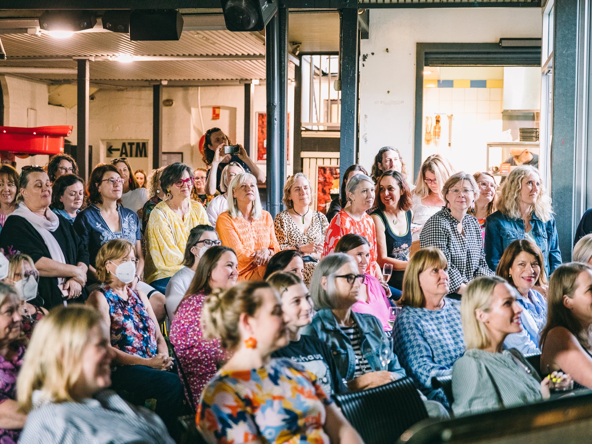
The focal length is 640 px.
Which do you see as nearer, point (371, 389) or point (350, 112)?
point (371, 389)

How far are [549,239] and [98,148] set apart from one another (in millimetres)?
13272

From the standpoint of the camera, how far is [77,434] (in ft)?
5.90

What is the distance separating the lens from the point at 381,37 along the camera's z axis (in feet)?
24.3

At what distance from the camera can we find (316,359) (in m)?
2.65

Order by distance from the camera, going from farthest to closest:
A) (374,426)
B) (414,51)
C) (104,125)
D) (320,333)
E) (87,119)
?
(104,125)
(87,119)
(414,51)
(320,333)
(374,426)

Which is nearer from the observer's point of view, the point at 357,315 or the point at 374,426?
the point at 374,426

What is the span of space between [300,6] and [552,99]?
2458mm

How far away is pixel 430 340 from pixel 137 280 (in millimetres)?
1849

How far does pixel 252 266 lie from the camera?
4.46m

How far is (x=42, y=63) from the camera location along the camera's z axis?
12011 mm

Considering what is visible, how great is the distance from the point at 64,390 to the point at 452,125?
29.9 feet

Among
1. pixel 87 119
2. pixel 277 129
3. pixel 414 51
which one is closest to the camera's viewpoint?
pixel 277 129

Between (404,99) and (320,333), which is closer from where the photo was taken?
(320,333)

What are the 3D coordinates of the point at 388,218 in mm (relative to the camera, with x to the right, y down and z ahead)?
(698, -24, 4869)

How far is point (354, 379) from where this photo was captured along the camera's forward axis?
114 inches

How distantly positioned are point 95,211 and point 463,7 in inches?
181

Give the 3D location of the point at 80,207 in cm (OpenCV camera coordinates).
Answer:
(-160, -11, 475)

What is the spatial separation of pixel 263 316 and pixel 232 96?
1358cm

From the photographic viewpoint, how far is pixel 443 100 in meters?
10.2

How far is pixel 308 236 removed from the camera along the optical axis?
4935mm

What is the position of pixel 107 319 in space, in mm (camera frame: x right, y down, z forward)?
(-970, 503, 3295)

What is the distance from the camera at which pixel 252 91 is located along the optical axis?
45.6ft
